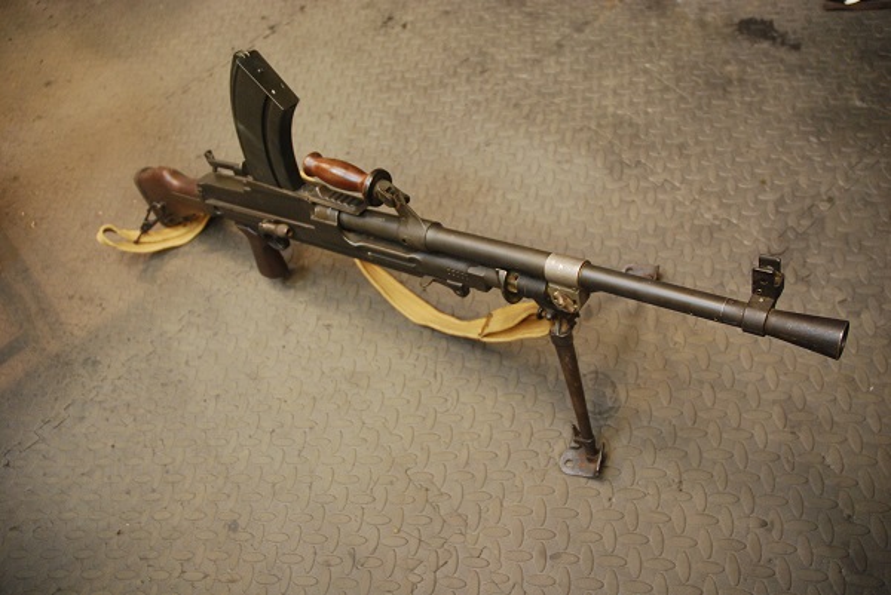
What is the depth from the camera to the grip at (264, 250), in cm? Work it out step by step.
Opposite edges: (238, 226), (287, 278)
Real size across the line of sight ≈ 11.6 cm
Size in the image = √((287 - 238)² + (278 - 226)²) = 71 px
Focal length ≈ 670 px
Distance from the camera = focal length × real size / size in the image = 670 × 11.6 / 71 = 109.5 cm
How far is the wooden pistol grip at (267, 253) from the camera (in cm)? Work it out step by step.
Opposite edges: (237, 226), (287, 278)
Real size across the line of sight ≈ 11.7 cm
Size in the image = √((287 - 237)² + (278 - 226)²) = 72 px
Distance from the camera = focal length × real size / size in the image = 670 × 11.7 / 72 = 108.9 cm
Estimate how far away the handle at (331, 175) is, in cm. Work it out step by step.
Opposite edges: (302, 162), (366, 184)
Real size across the line of sight ≈ 8.5 cm
Size in the image = √((366 - 302)² + (184 - 162)²) = 68 px
Distance from the camera = focal length × real size / size in the image = 670 × 8.5 / 68 = 83.8 cm
